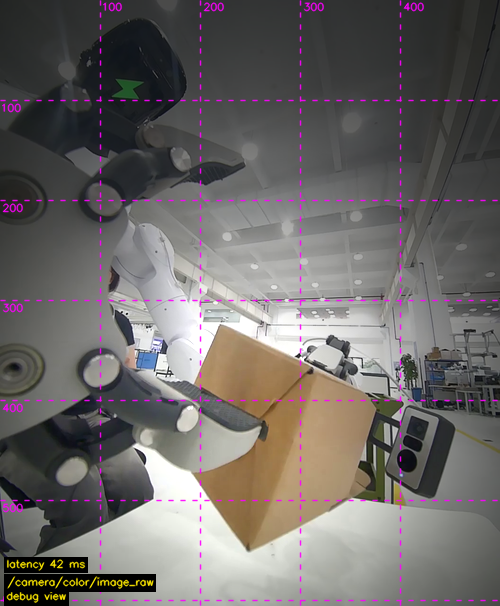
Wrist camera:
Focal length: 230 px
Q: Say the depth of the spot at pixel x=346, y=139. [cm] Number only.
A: 385
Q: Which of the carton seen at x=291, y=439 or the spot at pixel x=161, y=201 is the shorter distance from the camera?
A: carton seen at x=291, y=439
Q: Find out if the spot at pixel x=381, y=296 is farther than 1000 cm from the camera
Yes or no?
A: no
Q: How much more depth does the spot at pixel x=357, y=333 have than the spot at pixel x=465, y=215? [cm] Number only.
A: 208
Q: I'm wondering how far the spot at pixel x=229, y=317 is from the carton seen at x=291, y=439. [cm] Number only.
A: 684
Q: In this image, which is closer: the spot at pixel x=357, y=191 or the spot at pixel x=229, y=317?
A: spot at pixel x=357, y=191
